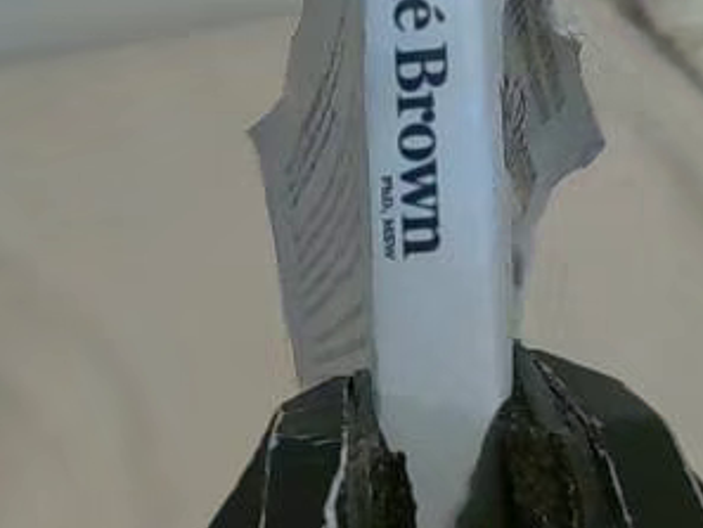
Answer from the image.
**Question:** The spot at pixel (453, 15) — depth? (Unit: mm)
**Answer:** Estimated at 94 millimeters.

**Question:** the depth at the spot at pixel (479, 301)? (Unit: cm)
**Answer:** Estimated at 8.7 centimeters.

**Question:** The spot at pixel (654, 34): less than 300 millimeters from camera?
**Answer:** No

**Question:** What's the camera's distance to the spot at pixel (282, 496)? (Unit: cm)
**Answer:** 7.5 centimeters, roughly.

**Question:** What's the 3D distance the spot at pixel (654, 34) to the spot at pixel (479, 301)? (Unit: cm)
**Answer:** ~77.5 centimeters

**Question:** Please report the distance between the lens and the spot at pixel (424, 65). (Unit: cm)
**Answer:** I'd say 9.3 centimeters.

